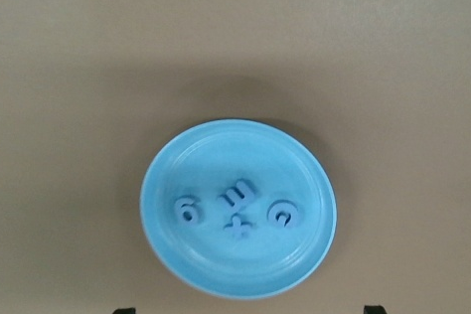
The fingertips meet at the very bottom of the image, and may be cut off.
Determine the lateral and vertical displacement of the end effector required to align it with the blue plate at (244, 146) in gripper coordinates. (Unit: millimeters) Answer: 17 millimeters to the left; 61 millimeters up.
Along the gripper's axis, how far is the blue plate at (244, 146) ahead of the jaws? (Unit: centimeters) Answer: Roughly 22.7 centimeters.
